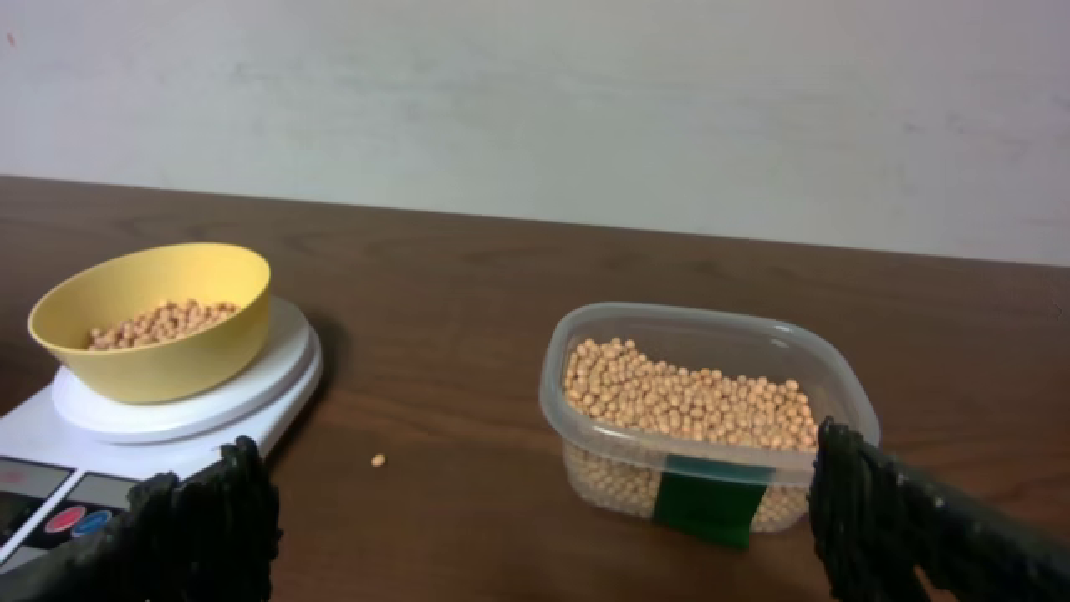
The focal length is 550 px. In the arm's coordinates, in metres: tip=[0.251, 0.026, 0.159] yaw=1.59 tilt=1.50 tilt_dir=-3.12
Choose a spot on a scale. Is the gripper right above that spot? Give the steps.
Scale: at (87, 443)
Going straight down, the gripper lands: below the image
Error right in the image ~ -0.236 m
Error up in the image ~ 0.148 m
Image right, in the arm's axes = (cos(yaw), sin(yaw)) = (cos(1.59), sin(1.59)) = (-0.019, 1.000)
Image up, in the arm's axes = (-sin(yaw), cos(yaw)) = (-1.000, -0.019)
Move = error right * image right + error up * image up = -0.236 * (-0.019, 1.000) + 0.148 * (-1.000, -0.019) = (-0.144, -0.239) m
Target = tip + move = (0.251, 0.026) + (-0.144, -0.239) = (0.107, -0.213) m
Distance to move = sqrt((-0.144)**2 + (-0.239)**2) = 0.279 m
Lined up (within 0.02 m)? 0.279 >= 0.02, so no
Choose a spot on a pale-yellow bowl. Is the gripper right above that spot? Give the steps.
Pale-yellow bowl: at (209, 273)
Going straight down, the gripper lands: below the image
Error right in the image ~ -0.212 m
Error up in the image ~ 0.252 m
Image right, in the arm's axes = (cos(yaw), sin(yaw)) = (cos(1.59), sin(1.59)) = (-0.019, 1.000)
Image up, in the arm's axes = (-sin(yaw), cos(yaw)) = (-1.000, -0.019)
Move = error right * image right + error up * image up = -0.212 * (-0.019, 1.000) + 0.252 * (-1.000, -0.019) = (-0.248, -0.217) m
Target = tip + move = (0.251, 0.026) + (-0.248, -0.217) = (0.003, -0.191) m
Distance to move = sqrt((-0.248)**2 + (-0.217)**2) = 0.330 m
Lined up (within 0.02 m)? 0.330 >= 0.02, so no
